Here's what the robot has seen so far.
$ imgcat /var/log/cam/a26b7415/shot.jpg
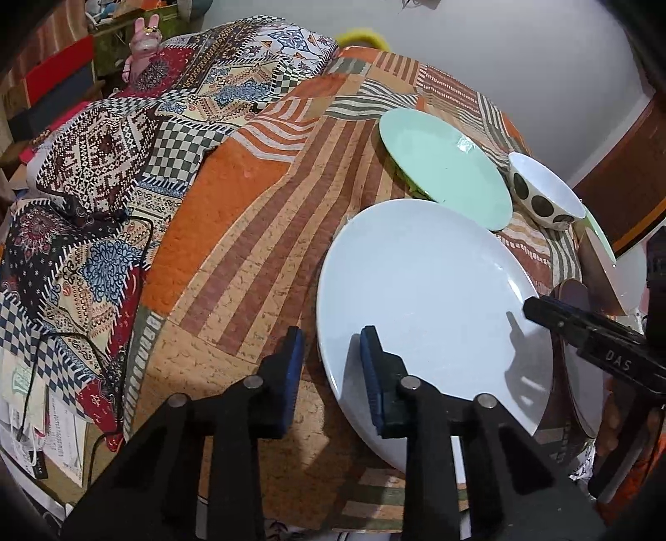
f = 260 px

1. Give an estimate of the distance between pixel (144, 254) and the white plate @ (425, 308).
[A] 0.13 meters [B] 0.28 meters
B
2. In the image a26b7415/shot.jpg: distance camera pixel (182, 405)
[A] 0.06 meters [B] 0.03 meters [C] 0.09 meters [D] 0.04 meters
A
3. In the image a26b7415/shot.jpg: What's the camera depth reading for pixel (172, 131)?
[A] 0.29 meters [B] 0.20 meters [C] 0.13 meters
A
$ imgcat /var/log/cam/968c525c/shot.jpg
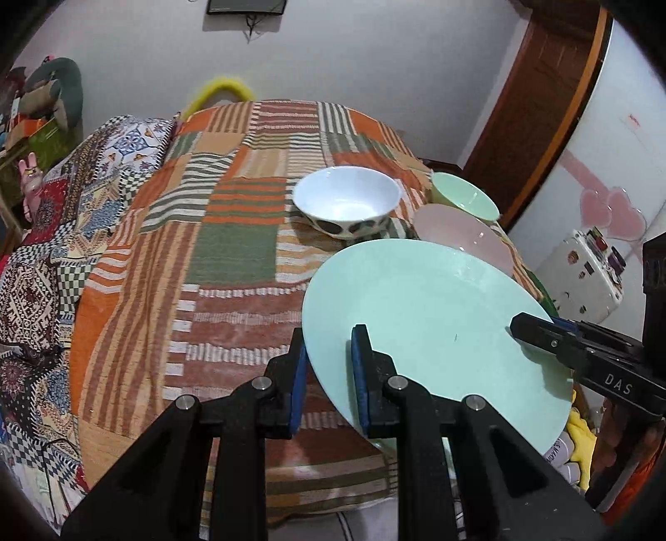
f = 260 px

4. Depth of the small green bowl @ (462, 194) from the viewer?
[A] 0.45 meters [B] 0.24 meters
A
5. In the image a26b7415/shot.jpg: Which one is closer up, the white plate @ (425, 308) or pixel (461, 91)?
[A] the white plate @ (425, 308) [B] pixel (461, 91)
A
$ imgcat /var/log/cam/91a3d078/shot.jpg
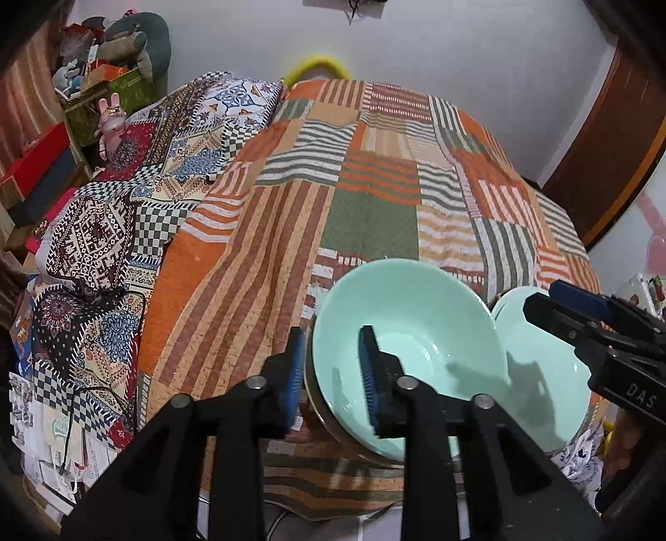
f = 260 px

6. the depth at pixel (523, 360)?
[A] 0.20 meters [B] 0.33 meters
A
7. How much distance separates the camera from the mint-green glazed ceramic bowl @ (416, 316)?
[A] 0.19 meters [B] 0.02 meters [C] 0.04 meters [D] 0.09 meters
A
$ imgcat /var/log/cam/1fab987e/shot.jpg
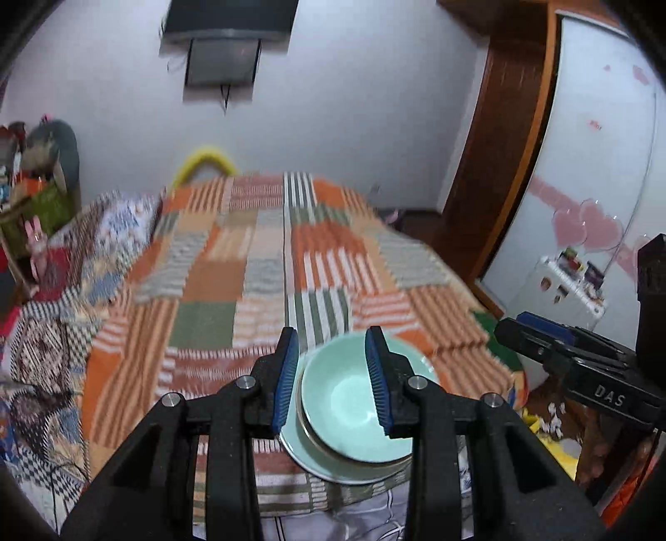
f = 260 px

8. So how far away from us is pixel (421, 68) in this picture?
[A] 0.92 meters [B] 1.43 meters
B
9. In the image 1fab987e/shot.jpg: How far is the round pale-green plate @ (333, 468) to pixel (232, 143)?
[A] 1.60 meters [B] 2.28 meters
A
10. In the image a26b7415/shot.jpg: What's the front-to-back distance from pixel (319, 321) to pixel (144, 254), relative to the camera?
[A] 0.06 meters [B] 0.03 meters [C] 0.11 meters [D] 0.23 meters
C
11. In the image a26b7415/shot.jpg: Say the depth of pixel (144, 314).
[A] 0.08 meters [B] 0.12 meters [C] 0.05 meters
B
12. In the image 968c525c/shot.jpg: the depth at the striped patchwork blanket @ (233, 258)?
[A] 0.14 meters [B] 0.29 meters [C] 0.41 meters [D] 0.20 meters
B
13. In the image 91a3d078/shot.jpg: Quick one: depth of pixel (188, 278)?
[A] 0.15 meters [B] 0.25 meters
B
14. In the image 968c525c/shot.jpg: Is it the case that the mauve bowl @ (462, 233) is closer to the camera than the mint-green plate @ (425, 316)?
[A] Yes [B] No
B
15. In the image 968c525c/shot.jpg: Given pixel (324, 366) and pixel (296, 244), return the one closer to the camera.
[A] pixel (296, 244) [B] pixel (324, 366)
B
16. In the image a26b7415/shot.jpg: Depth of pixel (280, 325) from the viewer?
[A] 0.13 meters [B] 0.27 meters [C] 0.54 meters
A
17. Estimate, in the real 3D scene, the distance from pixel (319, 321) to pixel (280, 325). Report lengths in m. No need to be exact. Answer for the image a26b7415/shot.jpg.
0.03 meters
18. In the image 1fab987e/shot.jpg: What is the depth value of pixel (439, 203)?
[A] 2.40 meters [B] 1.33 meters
A
